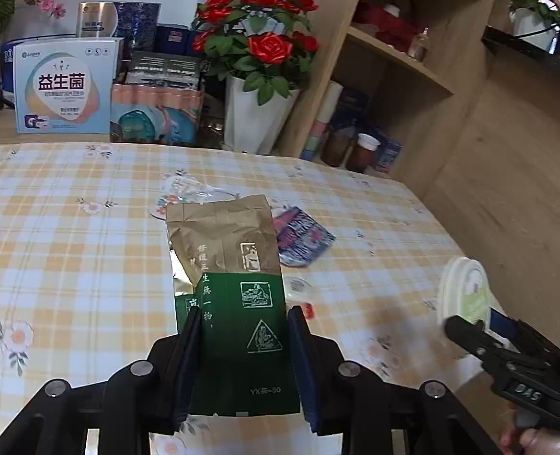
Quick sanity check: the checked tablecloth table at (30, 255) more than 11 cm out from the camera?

Yep.

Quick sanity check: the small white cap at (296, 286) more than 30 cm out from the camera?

Yep.

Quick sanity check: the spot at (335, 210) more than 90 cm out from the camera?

Nope.

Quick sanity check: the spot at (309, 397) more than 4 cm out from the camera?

Yep.

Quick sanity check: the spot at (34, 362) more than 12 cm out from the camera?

Yep.

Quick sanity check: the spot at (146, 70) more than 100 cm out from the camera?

Nope.

